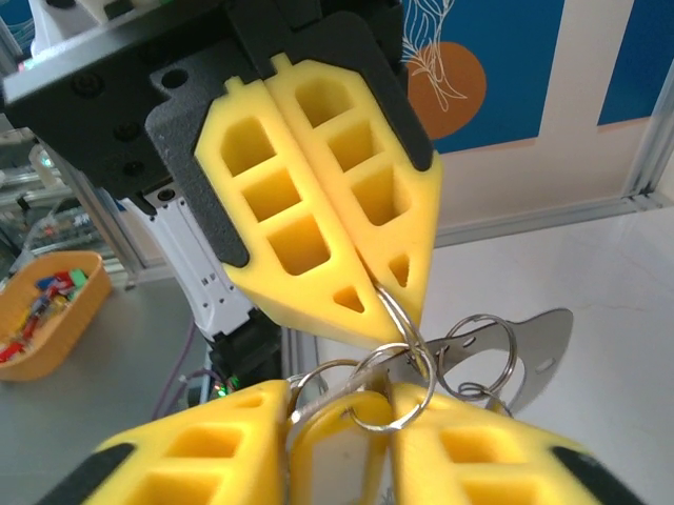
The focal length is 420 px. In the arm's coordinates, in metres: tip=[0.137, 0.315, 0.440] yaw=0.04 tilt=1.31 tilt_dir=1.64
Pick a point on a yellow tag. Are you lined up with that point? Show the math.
Yellow tag: pixel (335, 447)
Spot straight below the gripper: (340, 400)
Gap right in the image ≈ -0.001 m
Gap up in the image ≈ -0.011 m
Image right, in the arm's axes = (cos(yaw), sin(yaw)) = (cos(0.04), sin(0.04)) = (0.999, 0.040)
Image up, in the arm's axes = (-sin(yaw), cos(yaw)) = (-0.040, 0.999)
Move = gap right · image right + gap up · image up = -0.001 · (0.999, 0.040) + (-0.011) · (-0.040, 0.999) = (-0.001, -0.011) m
Goal = tip + move = (0.137, 0.315) + (-0.001, -0.011) = (0.136, 0.304) m
Length of the move = √((-0.001)² + (-0.011)²) = 0.011 m
Lined up (within 0.02 m)? 0.011 < 0.02, so yes
